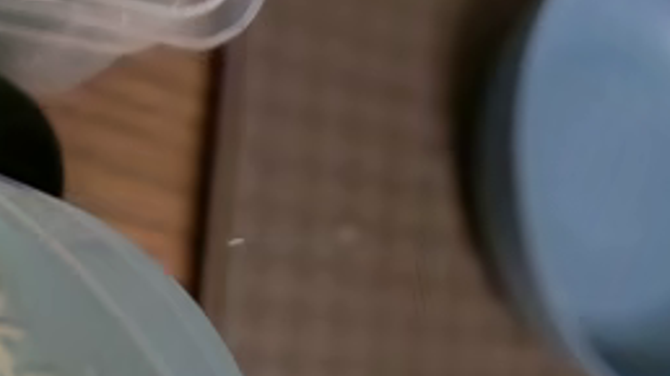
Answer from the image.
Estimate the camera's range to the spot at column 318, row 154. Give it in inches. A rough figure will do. 12 inches
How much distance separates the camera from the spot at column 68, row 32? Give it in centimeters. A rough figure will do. 19 centimeters
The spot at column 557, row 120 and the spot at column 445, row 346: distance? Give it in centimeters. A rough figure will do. 11 centimeters
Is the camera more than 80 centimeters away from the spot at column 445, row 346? no
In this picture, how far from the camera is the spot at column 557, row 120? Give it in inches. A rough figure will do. 15 inches
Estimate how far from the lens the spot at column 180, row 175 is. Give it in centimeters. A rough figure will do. 28 centimeters
